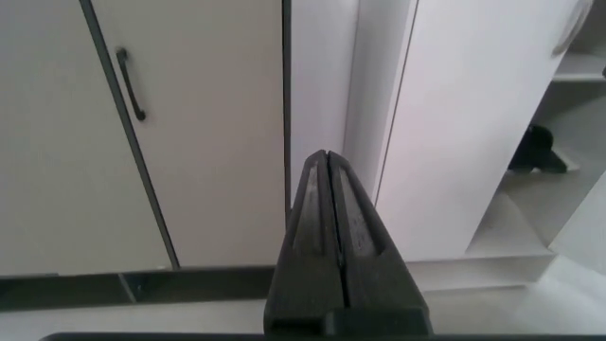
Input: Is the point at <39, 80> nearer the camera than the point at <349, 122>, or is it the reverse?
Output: the point at <39, 80>
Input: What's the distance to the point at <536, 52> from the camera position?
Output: 18.1 inches
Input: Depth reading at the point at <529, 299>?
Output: 32.2 inches
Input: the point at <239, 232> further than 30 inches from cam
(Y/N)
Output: N
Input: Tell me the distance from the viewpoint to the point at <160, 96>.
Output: 18.4 inches
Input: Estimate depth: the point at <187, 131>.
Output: 19.8 inches
